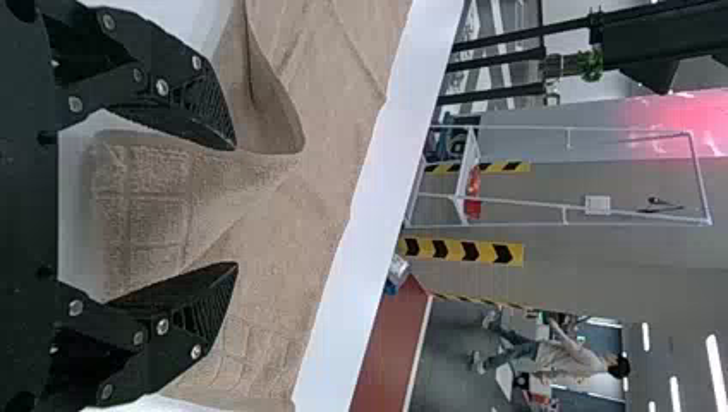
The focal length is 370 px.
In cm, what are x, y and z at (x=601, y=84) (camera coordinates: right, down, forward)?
(577.4, -297.3, 919.2)

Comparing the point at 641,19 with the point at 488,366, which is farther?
the point at 488,366

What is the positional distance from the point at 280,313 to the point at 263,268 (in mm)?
52

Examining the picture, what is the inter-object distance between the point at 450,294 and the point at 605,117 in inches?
63.04

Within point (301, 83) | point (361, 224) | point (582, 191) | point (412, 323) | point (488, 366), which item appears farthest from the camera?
point (488, 366)

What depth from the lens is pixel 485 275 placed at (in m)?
2.39

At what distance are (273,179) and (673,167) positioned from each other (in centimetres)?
248.4

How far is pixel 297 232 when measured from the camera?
14.94 inches

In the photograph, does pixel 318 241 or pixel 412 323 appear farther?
pixel 412 323

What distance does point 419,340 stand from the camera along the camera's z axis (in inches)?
115.37

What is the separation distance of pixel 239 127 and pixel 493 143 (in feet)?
8.38

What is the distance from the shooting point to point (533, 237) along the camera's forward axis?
2112 millimetres

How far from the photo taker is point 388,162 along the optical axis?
1.859ft

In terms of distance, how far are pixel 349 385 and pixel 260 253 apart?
0.25 m

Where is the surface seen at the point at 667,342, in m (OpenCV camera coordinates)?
(5.728, 2.661, 7.115)

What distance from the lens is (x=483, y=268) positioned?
2.32m

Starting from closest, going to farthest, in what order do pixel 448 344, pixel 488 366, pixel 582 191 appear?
pixel 582 191, pixel 448 344, pixel 488 366

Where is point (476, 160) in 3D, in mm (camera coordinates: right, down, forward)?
(686, -282, 2393)

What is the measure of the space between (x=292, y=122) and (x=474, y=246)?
2089mm

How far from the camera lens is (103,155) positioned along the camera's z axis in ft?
0.67

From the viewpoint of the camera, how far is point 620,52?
72.46 inches

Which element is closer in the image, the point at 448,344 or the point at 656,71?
the point at 656,71

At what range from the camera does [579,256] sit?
195.3 centimetres
